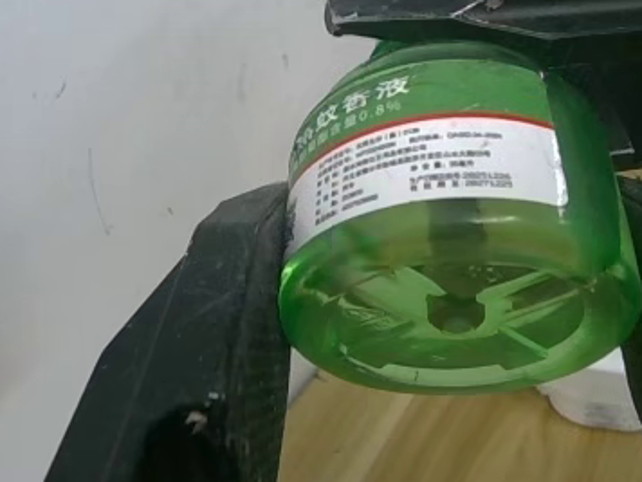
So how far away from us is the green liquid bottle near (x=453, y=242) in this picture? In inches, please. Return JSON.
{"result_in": 2.8}
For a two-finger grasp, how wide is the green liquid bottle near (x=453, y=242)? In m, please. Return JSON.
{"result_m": 0.038}
